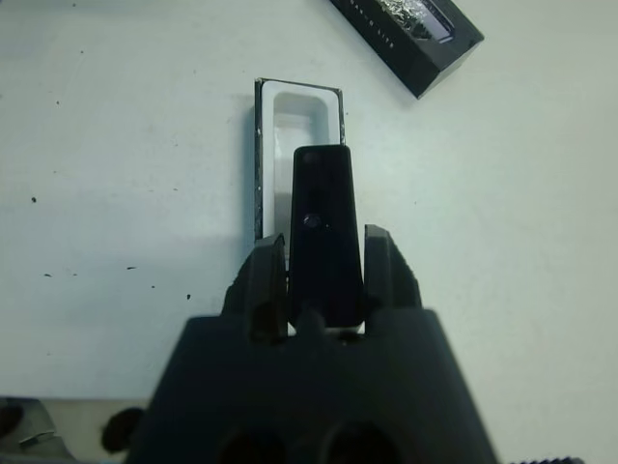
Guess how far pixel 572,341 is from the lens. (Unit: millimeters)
196
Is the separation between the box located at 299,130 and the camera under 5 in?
Nope
